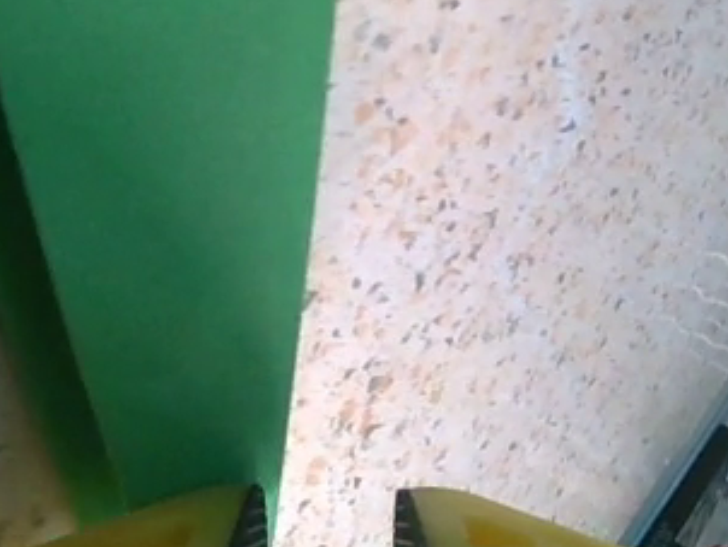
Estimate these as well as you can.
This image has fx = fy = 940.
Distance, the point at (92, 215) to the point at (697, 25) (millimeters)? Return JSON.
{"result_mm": 154}
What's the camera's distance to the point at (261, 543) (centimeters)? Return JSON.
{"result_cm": 9.0}
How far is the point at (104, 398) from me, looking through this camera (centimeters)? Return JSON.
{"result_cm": 8.2}
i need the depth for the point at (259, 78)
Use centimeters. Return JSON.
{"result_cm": 7.8}
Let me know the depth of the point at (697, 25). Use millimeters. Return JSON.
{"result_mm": 189}
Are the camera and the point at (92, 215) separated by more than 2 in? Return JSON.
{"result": true}
